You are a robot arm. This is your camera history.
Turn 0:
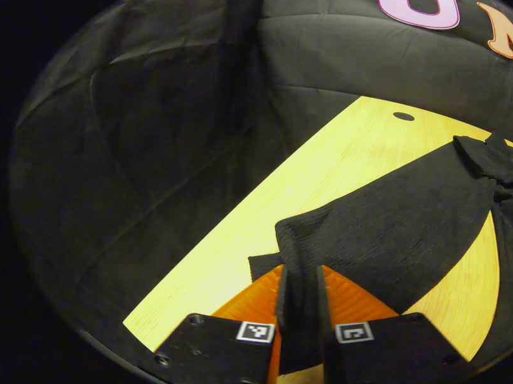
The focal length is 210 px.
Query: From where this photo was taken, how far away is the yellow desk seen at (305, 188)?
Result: 8.6 inches.
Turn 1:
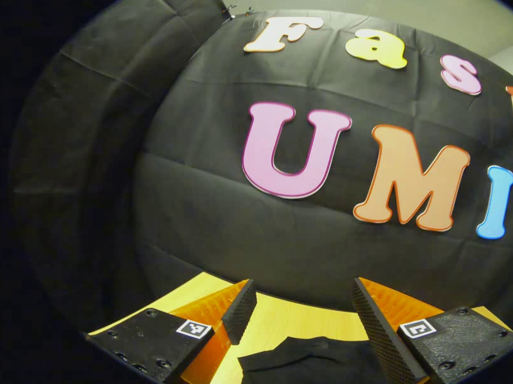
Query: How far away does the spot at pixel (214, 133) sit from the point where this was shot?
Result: 24.0 inches.
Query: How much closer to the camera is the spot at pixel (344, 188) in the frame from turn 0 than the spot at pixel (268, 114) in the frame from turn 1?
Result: 13.8 inches.
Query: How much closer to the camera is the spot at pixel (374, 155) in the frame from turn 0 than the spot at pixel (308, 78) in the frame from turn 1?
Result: 11.1 inches.
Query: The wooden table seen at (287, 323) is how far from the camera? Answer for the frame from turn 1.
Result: 14.8 inches.
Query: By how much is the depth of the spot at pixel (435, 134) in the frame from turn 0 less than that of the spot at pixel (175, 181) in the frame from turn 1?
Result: 15.0 inches.
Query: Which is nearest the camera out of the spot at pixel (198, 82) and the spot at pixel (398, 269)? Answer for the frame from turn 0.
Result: The spot at pixel (398, 269).
